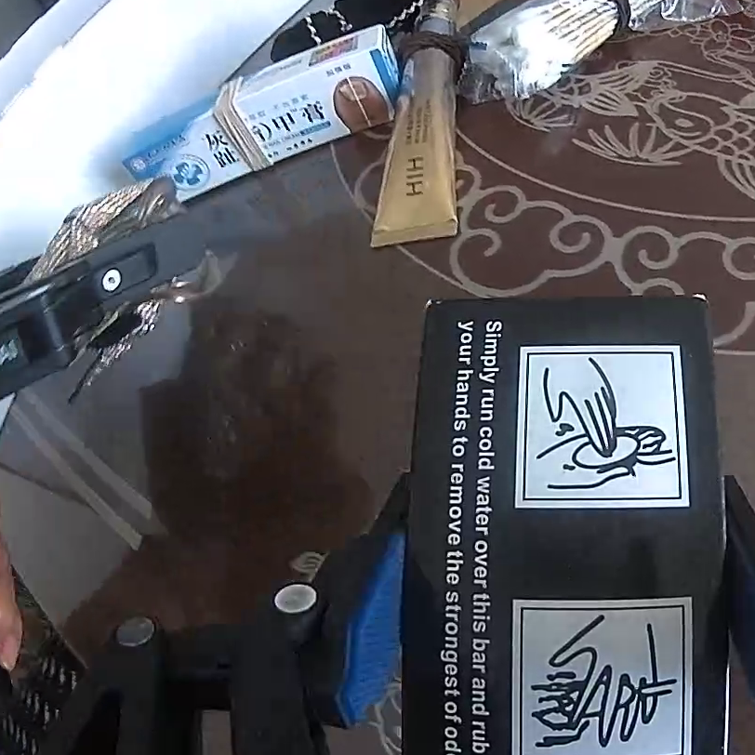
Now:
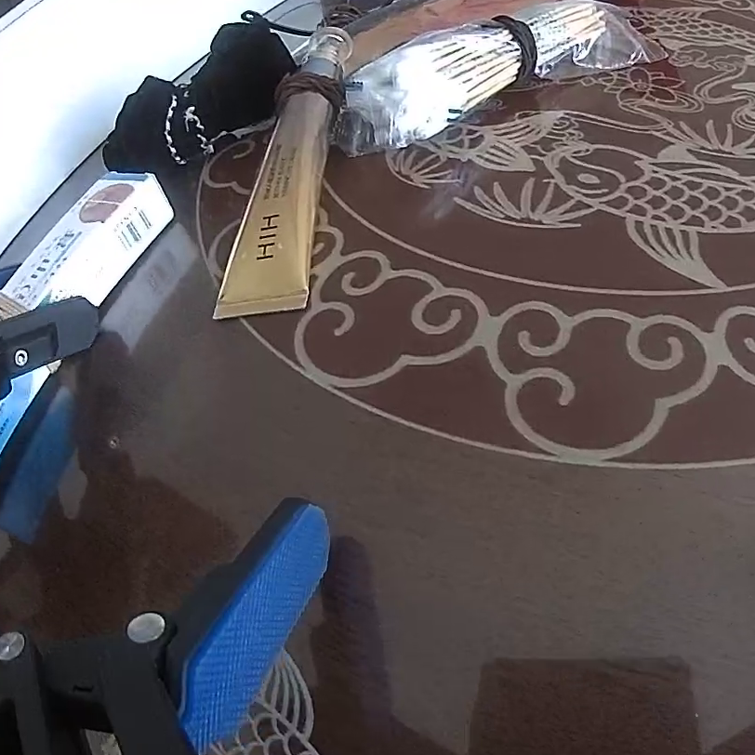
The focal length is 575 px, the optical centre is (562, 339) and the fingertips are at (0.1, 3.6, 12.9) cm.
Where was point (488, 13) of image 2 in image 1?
out of view
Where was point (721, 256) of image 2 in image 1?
out of view
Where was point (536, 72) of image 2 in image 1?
[630, 25]
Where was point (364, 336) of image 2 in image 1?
[511, 255]
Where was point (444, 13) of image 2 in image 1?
out of view
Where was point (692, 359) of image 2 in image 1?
out of view
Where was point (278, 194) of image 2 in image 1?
[419, 139]
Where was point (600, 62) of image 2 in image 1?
[685, 16]
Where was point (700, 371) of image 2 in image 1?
out of view
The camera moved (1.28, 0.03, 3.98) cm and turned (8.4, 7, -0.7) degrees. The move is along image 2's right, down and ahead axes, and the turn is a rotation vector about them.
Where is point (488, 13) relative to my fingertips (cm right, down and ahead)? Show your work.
Same point in image 1: out of view, so can't triangulate
Estimated depth ≈ 25.0 cm
Right of the camera ≈ -3.7 cm
Down from the camera ≈ -16.1 cm
From the fingertips = (right, down, depth) - fingertips = (-3.7, -16.1, 25.0) - (0.1, 3.6, 12.9) = (-3.8, -19.7, 12.1) cm
If I closed now, would that point be between the fingertips? no
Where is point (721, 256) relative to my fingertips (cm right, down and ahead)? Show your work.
Same point in image 1: out of view, so can't triangulate
Estimated depth ≈ 15.9 cm
Right of the camera = (x - centre x) × depth / focal length = (721 - 562) × 15.9 / 575 = 4.4 cm
Down from the camera = (y - centre y) × depth / focal length = (256 - 339) × 15.9 / 575 = -2.3 cm
From the fingertips = (right, down, depth) - fingertips = (4.4, -2.3, 15.9) - (0.1, 3.6, 12.9) = (4.3, -5.9, 3.0) cm
If I closed now, would that point be between the fingertips? no
